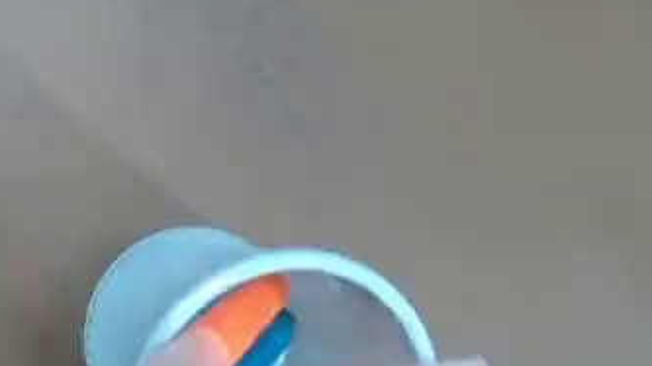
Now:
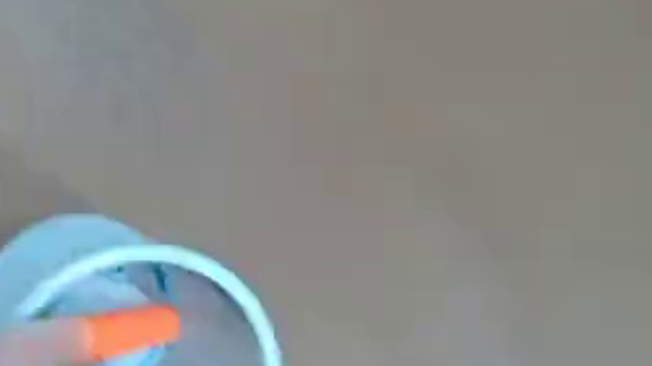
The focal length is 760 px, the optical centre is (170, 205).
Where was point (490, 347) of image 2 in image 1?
out of view
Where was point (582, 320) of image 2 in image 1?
out of view
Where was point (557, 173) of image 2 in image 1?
out of view
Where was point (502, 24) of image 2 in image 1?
[651, 42]
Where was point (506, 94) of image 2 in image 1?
out of view
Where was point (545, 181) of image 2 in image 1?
out of view
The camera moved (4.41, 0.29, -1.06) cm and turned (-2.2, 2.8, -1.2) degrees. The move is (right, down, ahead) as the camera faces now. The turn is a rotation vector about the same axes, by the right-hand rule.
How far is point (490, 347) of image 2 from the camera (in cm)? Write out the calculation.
In image 1: out of view, so can't triangulate
Depth ≈ 37.6 cm
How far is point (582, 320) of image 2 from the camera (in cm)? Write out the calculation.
In image 1: out of view, so can't triangulate
Depth ≈ 39.3 cm
